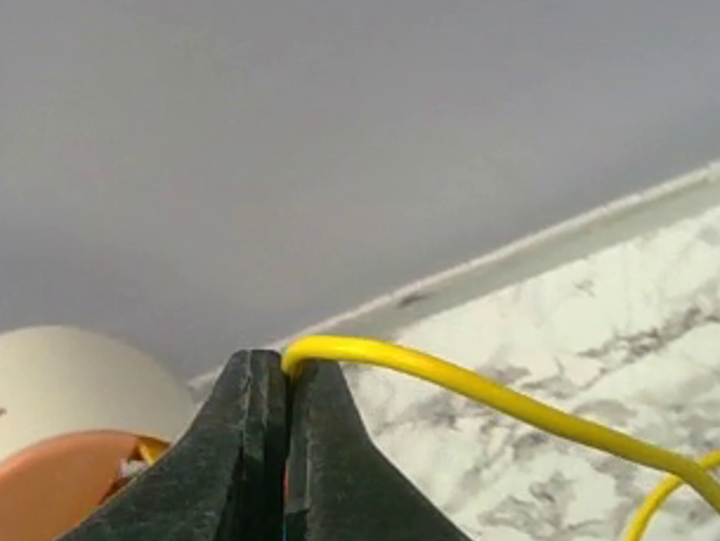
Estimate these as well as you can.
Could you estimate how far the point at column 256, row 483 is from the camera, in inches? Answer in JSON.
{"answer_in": 3.8}
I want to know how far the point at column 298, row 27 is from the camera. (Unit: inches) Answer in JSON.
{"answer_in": 22.7}
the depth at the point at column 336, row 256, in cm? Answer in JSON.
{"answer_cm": 78.2}
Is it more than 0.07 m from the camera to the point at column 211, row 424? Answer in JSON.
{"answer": true}
